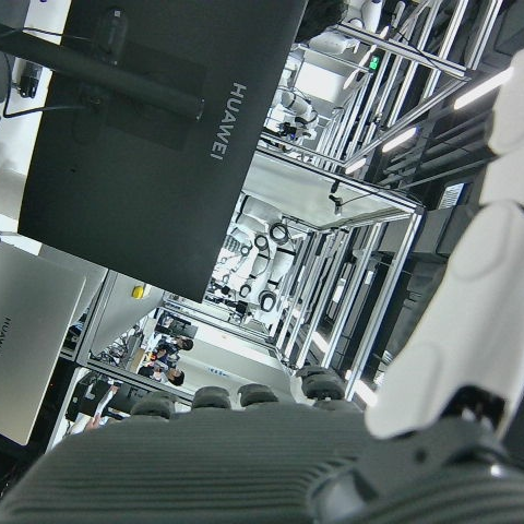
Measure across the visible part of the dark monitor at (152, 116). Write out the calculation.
True size: about 31.2 cm
Edges: (52, 81), (253, 151)
Apparent size = sqrt((253 - 52)^2 + (151 - 81)^2) = 213 px
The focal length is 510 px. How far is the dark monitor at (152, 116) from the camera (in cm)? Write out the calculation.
Distance = focal length * true size / apparent size = 510 * 31.2 / 213 = 74.7 cm
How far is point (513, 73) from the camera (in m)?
0.094
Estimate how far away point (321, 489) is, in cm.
8.0
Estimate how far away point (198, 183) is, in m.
0.728
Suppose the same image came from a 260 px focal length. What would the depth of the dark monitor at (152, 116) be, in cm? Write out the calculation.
Distance = focal length * true size / apparent size = 260 * 31.2 / 213 = 38.1 cm
